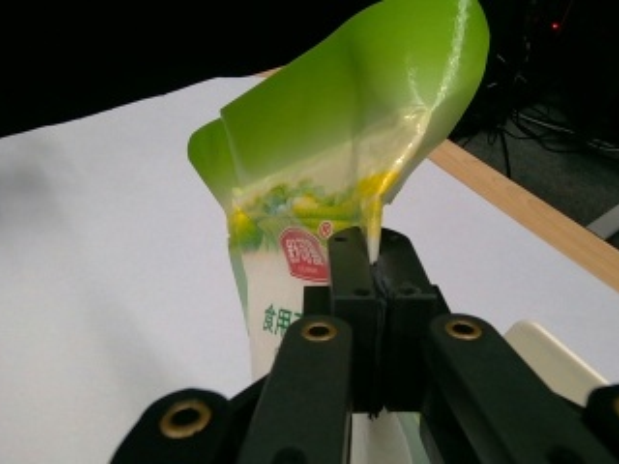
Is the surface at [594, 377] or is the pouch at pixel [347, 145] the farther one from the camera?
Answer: the surface at [594, 377]
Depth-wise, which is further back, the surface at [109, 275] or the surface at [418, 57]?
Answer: the surface at [109, 275]
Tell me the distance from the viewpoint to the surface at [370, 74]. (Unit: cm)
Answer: 10.6 cm
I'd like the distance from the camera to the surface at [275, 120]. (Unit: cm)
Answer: 14.8 cm
